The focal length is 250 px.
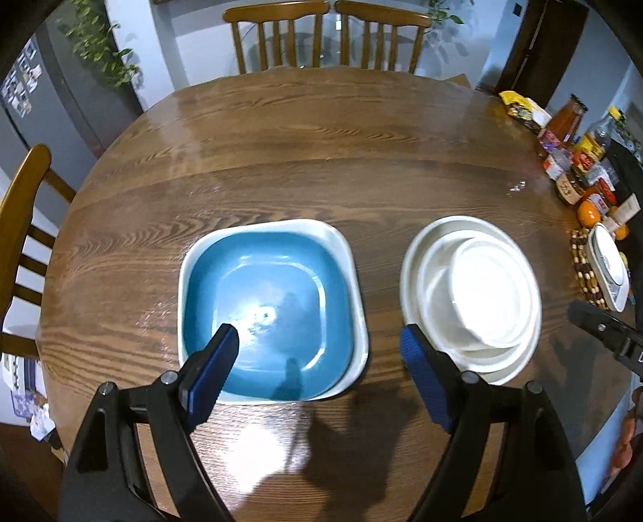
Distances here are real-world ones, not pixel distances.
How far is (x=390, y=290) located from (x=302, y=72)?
18.58 inches

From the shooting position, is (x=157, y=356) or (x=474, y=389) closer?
(x=474, y=389)

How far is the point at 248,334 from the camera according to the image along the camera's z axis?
18.6 centimetres

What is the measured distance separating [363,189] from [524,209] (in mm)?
256

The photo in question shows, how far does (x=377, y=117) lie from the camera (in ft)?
1.08

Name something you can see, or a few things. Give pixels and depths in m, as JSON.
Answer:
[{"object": "white square plate", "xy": [353, 281], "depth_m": 0.190}, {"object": "blue square plate", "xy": [265, 305], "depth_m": 0.194}, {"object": "wooden table", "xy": [321, 160], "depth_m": 0.280}]

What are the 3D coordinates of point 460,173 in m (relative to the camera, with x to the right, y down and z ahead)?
(0.190, -0.123, 0.287)

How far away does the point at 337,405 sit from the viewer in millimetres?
173

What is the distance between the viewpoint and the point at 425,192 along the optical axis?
10.47 inches

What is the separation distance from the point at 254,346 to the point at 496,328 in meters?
0.18

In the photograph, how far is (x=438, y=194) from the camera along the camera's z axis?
267mm

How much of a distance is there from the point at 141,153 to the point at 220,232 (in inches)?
11.06

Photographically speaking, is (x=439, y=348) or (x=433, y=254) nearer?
(x=439, y=348)

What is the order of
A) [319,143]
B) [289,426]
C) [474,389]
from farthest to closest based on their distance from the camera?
1. [319,143]
2. [289,426]
3. [474,389]

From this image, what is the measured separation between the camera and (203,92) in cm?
37.2

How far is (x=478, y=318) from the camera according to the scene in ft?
0.45

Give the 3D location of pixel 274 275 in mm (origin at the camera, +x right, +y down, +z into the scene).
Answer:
(-41, 11, 202)

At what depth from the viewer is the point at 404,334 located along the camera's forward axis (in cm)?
10.9
